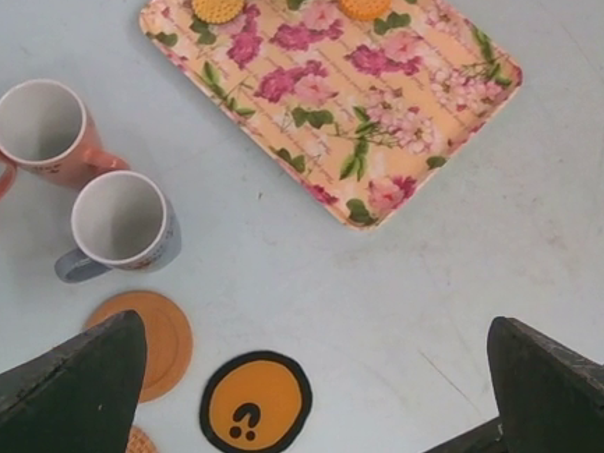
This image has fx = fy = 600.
From the hand's current position, the floral tray at (359, 98) is to the right.
